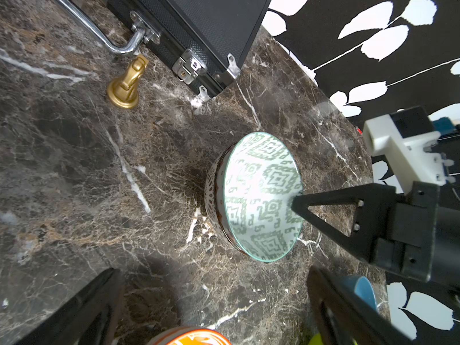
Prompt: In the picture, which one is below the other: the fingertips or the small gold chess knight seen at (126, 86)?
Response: The fingertips

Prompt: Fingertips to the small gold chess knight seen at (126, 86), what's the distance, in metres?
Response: About 0.150 m

